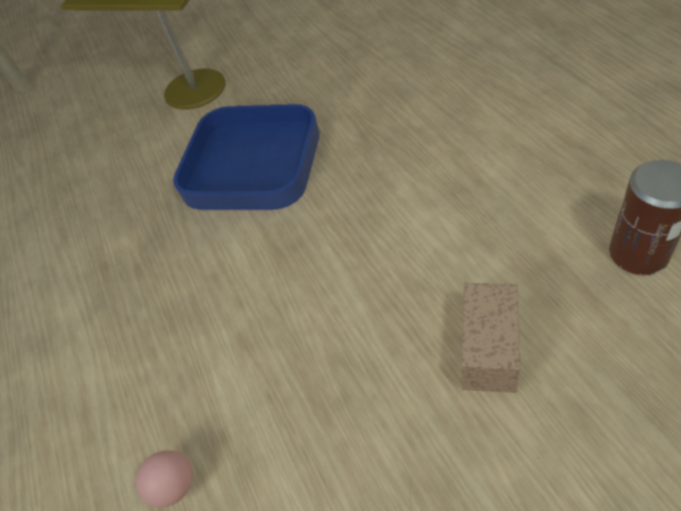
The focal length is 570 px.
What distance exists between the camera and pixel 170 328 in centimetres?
69.8

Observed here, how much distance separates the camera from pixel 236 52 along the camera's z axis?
1045mm

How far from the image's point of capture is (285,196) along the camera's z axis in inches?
30.37

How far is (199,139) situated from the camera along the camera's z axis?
0.878 metres

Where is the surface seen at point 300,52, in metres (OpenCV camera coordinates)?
(-0.069, -0.356, 1.011)

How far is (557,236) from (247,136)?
1.591 feet

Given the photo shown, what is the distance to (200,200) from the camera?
79.6 centimetres

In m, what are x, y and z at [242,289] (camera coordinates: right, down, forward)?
(-0.121, 0.041, 0.714)

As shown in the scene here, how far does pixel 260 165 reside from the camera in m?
0.843

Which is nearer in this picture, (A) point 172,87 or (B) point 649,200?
(B) point 649,200

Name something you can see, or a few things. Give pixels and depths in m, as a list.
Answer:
- can (653, 216): 0.542 m
- tray (248, 158): 0.858 m
- ball (164, 478): 0.536 m

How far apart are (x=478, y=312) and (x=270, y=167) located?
404 millimetres

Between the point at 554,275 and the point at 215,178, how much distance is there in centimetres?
49.1

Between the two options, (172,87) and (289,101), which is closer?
(289,101)

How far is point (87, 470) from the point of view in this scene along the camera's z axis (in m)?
0.608

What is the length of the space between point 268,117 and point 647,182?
560mm

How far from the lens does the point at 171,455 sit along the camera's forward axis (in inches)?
21.82
